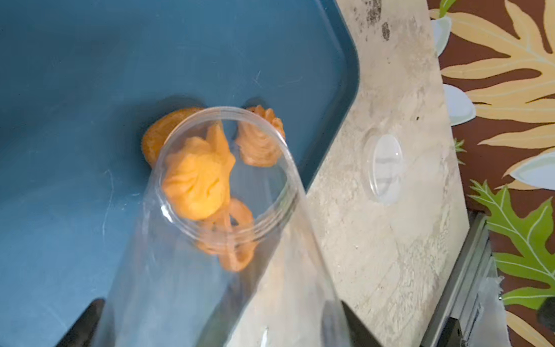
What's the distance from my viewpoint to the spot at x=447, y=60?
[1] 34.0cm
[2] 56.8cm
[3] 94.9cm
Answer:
[2] 56.8cm
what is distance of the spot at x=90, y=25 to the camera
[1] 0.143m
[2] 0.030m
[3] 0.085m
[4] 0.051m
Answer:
[1] 0.143m
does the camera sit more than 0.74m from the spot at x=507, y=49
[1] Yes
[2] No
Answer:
[2] No
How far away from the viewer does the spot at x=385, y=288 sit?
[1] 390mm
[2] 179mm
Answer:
[1] 390mm
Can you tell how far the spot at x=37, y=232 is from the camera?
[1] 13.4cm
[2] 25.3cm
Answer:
[1] 13.4cm
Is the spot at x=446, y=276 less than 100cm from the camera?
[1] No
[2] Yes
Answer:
[2] Yes
